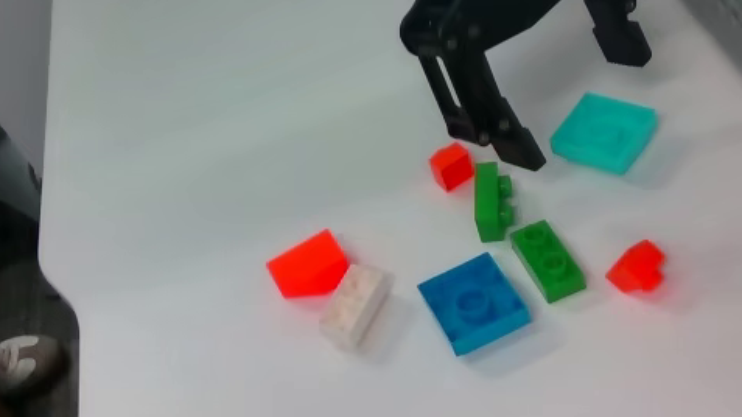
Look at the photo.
To fit around the teal block, the fingers should spread 3 cm.
The distance between the camera and the teal block comes out to 40 cm.
